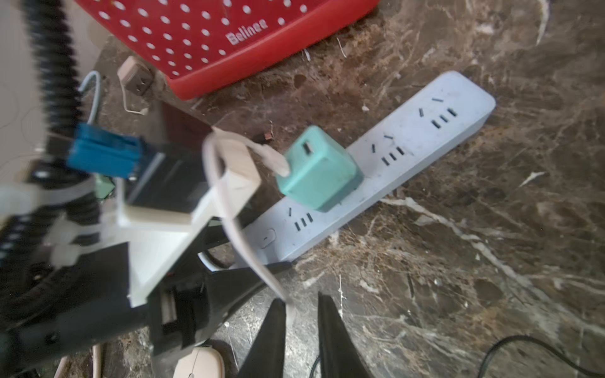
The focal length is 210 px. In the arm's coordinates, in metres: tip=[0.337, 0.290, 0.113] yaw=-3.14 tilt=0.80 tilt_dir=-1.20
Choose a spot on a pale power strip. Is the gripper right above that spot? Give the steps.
Pale power strip: pixel (422, 130)
Spot straight below the gripper: (341, 280)
Offset right in the picture ≈ 0.069 m
Offset up in the picture ≈ 0.105 m
Picture right, in the arm's axes = (cos(yaw), sin(yaw)) = (cos(-3.14), sin(-3.14)) = (-1.000, -0.002)
Picture up, in the arm's axes = (-sin(yaw), cos(yaw)) = (0.002, -1.000)
Move = offset right × picture right + offset up × picture up = 0.069 × (-1.000, -0.002) + 0.105 × (0.002, -1.000) = (-0.069, -0.105) m
New position = tip + move = (0.337, 0.290) + (-0.069, -0.105) = (0.268, 0.185) m
Length of the move = √((-0.069)² + (-0.105)²) = 0.126 m
Lined up (within 0.02 m)? 0.126 ≥ 0.02, so no
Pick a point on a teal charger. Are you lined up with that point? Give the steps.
Teal charger: pixel (317, 169)
Spot straight below the gripper: (341, 280)
Offset right in the picture ≈ 0.002 m
Offset up in the picture ≈ 0.067 m
Picture right, in the arm's axes = (cos(yaw), sin(yaw)) = (cos(-3.14), sin(-3.14)) = (-1.000, -0.002)
Picture up, in the arm's axes = (-sin(yaw), cos(yaw)) = (0.002, -1.000)
Move = offset right × picture right + offset up × picture up = 0.002 × (-1.000, -0.002) + 0.067 × (0.002, -1.000) = (-0.002, -0.067) m
New position = tip + move = (0.337, 0.290) + (-0.002, -0.067) = (0.335, 0.223) m
Length of the move = √((-0.002)² + (-0.067)²) = 0.067 m
Lined up (within 0.02 m)? 0.067 ≥ 0.02, so no
